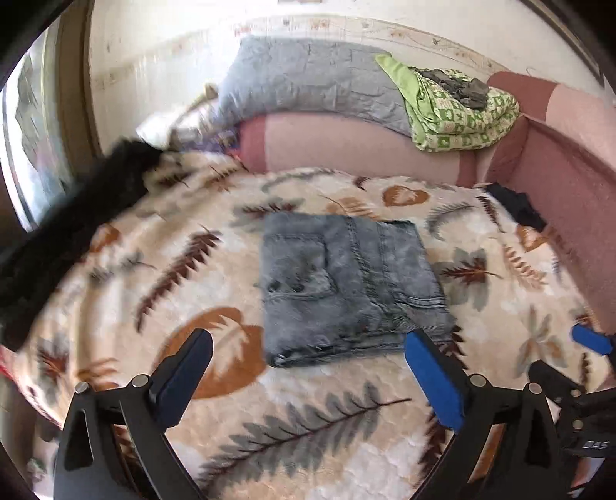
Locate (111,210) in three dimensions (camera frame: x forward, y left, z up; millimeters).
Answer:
(408, 466, 128)

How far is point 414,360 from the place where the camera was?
0.091 meters

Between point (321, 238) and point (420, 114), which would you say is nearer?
point (321, 238)

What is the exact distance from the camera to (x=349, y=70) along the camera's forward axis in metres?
0.508

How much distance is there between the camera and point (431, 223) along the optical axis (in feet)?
1.429

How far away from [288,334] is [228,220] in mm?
304

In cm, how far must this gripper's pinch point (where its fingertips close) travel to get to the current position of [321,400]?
11.3

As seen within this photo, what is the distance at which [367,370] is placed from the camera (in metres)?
0.216

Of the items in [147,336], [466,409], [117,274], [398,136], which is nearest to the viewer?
[466,409]

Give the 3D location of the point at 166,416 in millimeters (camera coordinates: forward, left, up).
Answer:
(55, 46, -50)

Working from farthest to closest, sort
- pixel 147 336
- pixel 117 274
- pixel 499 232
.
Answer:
pixel 499 232 → pixel 117 274 → pixel 147 336

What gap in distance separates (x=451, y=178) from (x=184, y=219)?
77.0 cm

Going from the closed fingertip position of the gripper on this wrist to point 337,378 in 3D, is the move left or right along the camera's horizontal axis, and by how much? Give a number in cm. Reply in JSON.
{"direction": "right", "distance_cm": 3.0}

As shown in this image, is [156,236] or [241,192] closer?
[156,236]

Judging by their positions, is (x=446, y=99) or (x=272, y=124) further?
(x=272, y=124)

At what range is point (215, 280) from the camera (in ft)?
1.015

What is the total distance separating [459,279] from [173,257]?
1.508 feet

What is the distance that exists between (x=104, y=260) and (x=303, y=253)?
374 millimetres

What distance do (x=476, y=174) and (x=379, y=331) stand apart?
789 millimetres

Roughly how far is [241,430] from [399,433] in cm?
14.4

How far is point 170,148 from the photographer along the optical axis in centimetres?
62.0

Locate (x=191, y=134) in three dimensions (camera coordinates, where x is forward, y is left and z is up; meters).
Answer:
(0.598, 0.368, 0.409)

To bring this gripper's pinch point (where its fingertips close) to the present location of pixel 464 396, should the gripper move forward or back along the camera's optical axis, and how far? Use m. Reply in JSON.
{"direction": "back", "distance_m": 0.077}

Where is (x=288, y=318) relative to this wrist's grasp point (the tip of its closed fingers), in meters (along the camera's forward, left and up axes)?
(0.073, 0.016, -0.014)

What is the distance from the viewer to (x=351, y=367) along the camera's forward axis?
0.219 metres

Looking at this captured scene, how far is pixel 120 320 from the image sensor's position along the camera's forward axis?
0.234m

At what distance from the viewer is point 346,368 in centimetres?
21.9
